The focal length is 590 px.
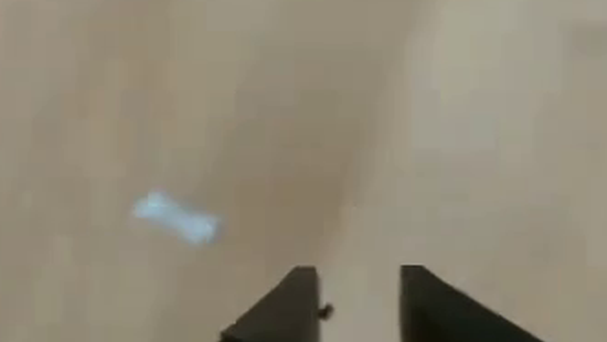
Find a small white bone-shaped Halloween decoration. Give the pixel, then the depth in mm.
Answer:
(174, 218), 201 mm

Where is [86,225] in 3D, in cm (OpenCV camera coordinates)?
(-7.4, 1.9, 20.0)

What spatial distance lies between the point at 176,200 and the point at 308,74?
6.1 centimetres

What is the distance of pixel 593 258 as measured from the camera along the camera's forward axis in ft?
0.673

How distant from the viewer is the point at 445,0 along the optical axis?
197mm

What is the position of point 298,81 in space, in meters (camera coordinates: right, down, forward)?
(-0.002, -0.030, 0.198)

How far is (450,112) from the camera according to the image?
20.0 centimetres

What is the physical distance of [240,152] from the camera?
19.9 cm

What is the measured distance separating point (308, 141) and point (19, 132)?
0.097 metres

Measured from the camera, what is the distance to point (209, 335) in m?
0.204

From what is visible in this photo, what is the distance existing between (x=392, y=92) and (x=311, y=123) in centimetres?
2.9

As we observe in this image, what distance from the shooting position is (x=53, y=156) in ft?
0.650

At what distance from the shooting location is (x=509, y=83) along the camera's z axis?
200mm

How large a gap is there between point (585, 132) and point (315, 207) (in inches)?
3.74

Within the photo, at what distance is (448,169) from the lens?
0.202 meters
